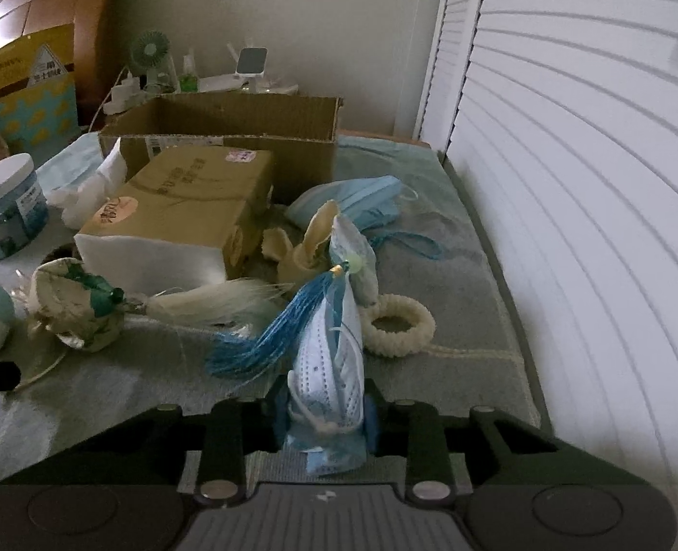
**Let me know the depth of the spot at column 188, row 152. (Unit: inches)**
9.8

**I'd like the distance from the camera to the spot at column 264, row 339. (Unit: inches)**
6.6

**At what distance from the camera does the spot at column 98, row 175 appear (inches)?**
10.4

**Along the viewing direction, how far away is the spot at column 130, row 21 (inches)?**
29.0

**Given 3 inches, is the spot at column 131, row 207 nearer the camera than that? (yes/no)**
No

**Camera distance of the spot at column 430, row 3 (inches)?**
28.1

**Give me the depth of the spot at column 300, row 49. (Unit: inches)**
33.2

